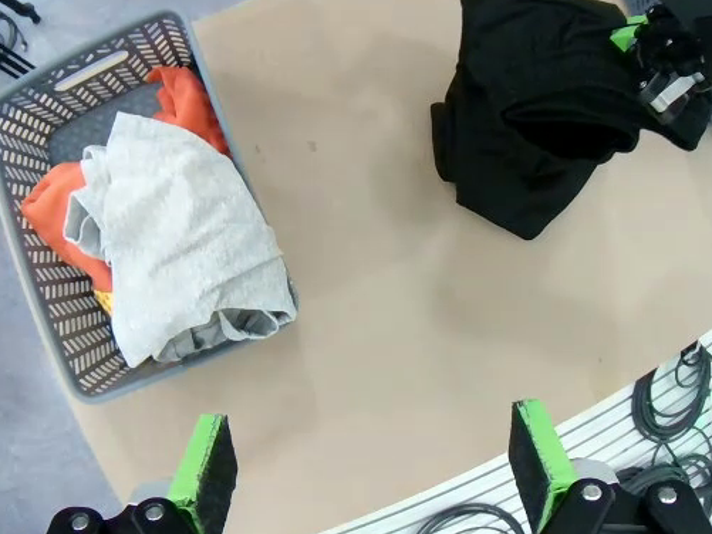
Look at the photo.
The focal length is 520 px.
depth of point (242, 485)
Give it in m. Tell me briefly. 0.54 m from the camera.
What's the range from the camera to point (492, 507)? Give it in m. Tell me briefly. Looks like 0.71 m.
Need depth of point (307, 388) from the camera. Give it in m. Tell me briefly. Around 0.55 m.
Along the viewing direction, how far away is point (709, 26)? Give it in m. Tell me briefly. The depth is 0.18 m.
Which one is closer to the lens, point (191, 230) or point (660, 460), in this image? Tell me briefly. I'd say point (191, 230).
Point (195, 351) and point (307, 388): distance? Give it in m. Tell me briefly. Close to 0.16 m.
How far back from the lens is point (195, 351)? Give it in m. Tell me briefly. Point (195, 351) sits about 0.43 m away.
